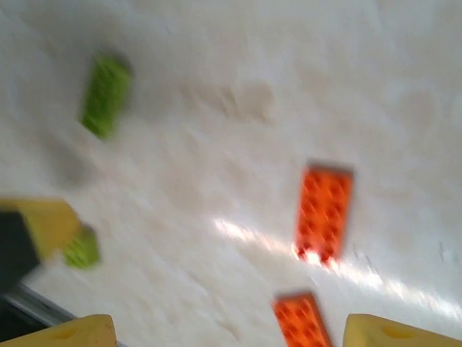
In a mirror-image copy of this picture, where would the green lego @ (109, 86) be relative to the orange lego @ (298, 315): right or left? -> right
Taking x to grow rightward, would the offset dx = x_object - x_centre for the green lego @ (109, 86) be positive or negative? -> negative
